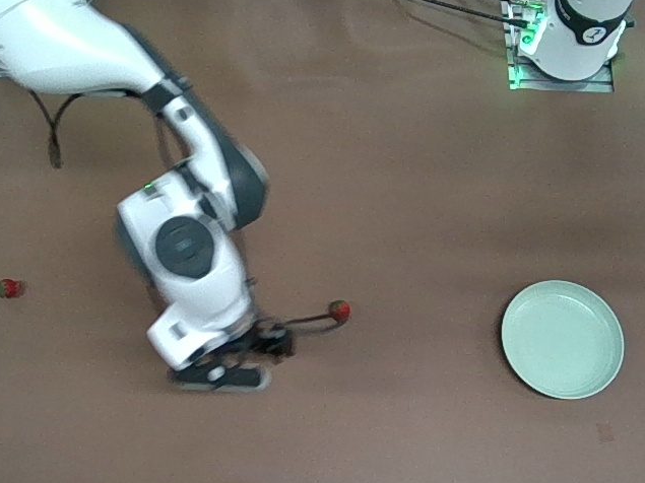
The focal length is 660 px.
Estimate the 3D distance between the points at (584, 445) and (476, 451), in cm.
16.9
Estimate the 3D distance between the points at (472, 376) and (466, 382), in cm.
1.3
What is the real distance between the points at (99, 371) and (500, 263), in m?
0.695
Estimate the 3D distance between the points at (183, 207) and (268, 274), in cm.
41.8
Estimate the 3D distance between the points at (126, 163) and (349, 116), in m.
0.417
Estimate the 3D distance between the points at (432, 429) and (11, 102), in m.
0.957
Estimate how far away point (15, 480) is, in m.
1.019
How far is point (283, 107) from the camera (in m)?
1.220
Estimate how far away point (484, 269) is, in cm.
113.2
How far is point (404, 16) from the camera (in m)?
1.294
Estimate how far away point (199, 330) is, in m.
0.765
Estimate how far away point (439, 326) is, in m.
1.101
